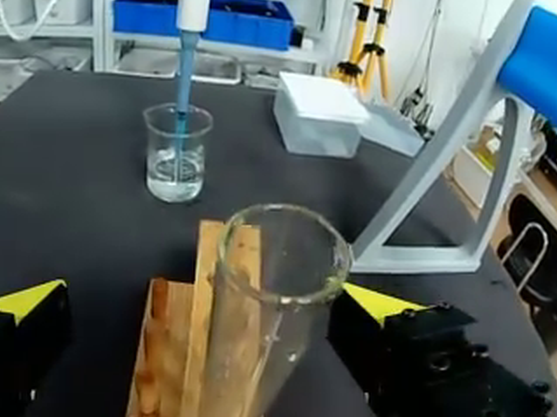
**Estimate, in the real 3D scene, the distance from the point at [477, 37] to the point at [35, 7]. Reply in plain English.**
Between the point at [477, 37] and the point at [35, 7], the distance is 2.89 m.

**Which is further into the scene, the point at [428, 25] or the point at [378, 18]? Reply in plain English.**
Of the point at [428, 25] and the point at [378, 18], the camera is farther from the point at [428, 25].

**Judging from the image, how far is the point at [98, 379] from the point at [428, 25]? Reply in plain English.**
The point at [98, 379] and the point at [428, 25] sit about 2.62 m from each other.

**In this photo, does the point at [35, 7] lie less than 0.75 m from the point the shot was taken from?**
no

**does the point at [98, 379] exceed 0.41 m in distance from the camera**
no

